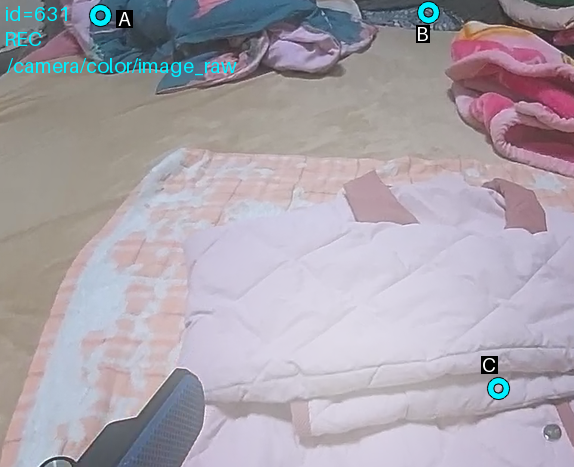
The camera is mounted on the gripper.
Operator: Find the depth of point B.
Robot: 169.2 cm
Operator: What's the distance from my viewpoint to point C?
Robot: 28.9 cm
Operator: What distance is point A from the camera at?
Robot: 123.5 cm
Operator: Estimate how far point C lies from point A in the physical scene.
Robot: 142.5 cm
